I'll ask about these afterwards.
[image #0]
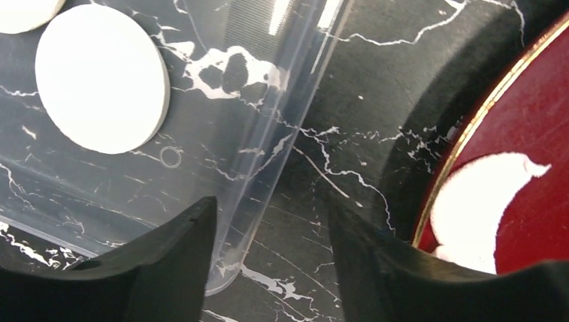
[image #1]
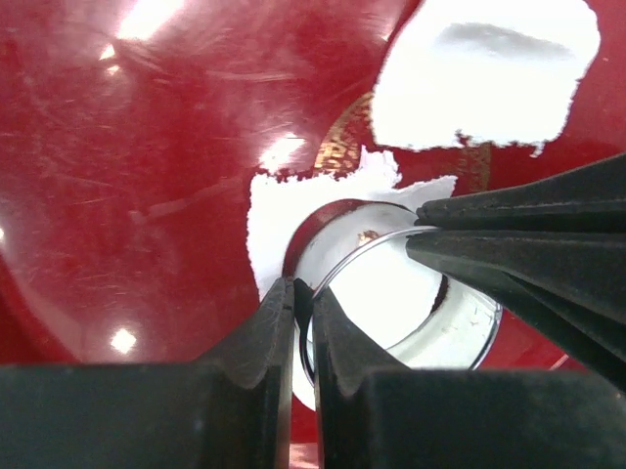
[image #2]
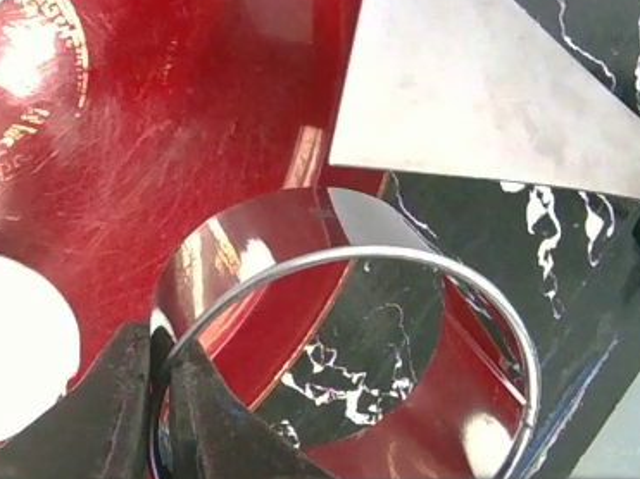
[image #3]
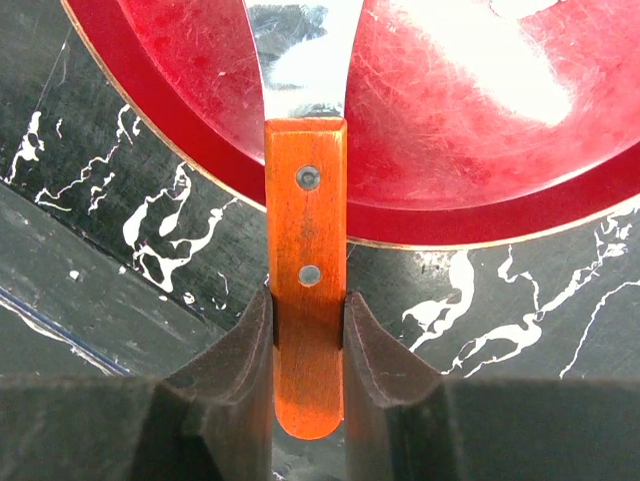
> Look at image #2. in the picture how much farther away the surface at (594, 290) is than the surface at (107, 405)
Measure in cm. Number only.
38.2
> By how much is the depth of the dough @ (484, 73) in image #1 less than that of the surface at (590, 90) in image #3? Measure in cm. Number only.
3.1
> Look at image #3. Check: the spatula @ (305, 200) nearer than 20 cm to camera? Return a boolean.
True
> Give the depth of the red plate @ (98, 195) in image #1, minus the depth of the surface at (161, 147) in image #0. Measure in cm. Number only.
-2.8
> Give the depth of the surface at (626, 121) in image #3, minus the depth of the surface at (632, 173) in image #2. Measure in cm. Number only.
-6.5
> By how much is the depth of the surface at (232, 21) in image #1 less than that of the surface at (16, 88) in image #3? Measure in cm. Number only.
8.4
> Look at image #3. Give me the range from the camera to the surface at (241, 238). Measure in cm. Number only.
22.0
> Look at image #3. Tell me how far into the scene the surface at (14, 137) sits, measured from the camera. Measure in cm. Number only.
21.4
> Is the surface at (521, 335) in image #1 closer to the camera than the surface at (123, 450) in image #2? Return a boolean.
False
